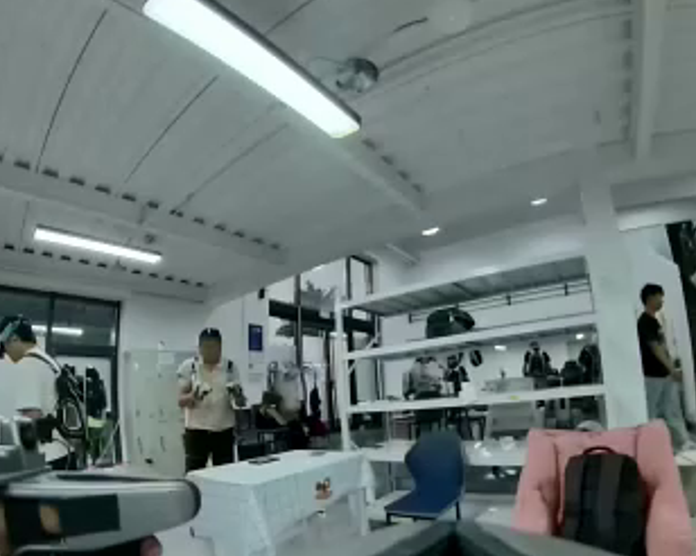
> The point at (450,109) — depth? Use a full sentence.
Seen from the camera, the point at (450,109) lies at a depth of 7.2ft.
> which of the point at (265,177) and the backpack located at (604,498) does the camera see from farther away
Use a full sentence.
Comparing the backpack located at (604,498) and the point at (265,177), the more distant object is the point at (265,177).
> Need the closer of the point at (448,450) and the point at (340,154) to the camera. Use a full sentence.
For the point at (448,450) versus the point at (340,154), closer to the camera is the point at (448,450).
